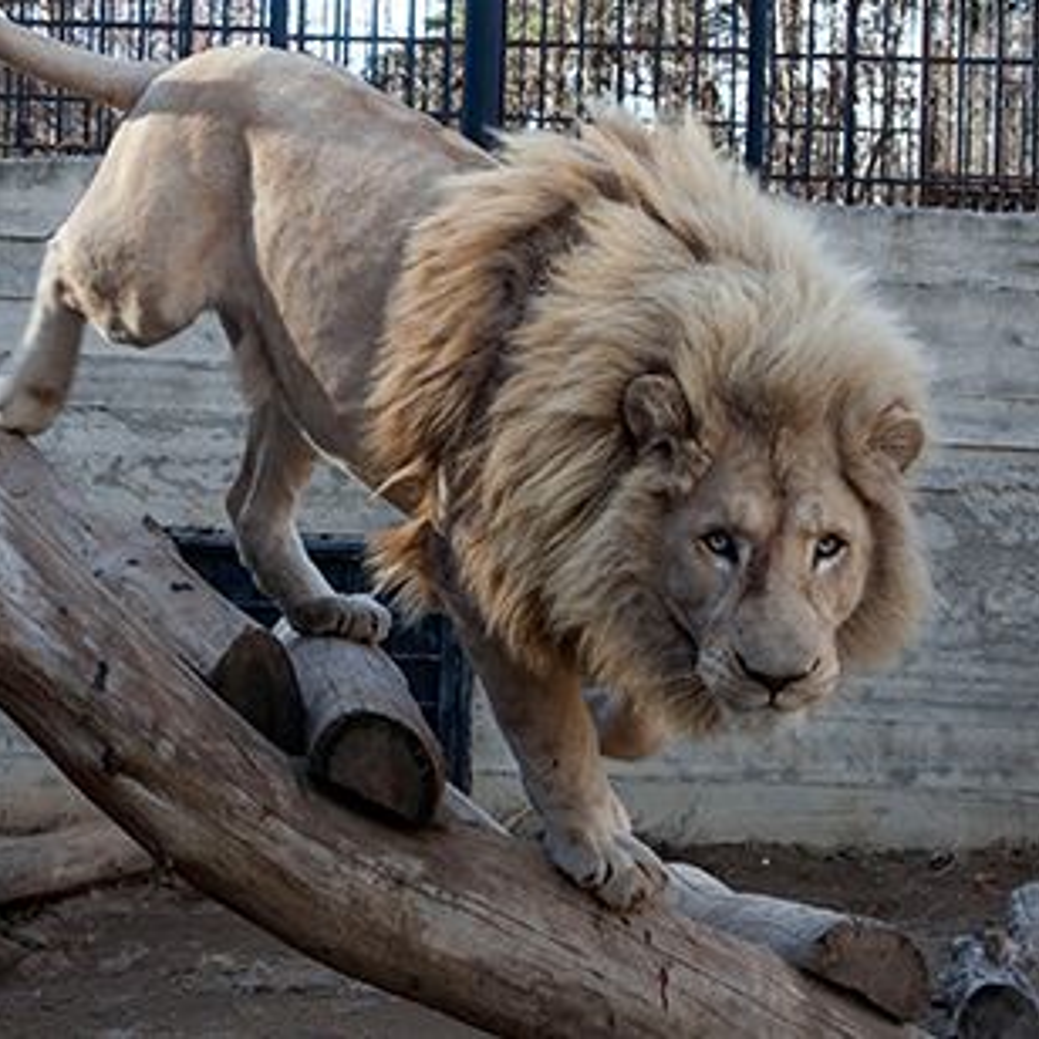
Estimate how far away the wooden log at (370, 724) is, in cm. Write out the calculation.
Endpoints: (279, 622), (432, 821)
True size ≈ 38.3 cm
Size in pixels = √((432 - 279)² + (821 - 622)²) = 251 px
Focal length ≈ 2510 px
Depth = focal length · true size / size in pixels = 2510 · 38.3 / 251 = 383.0 cm
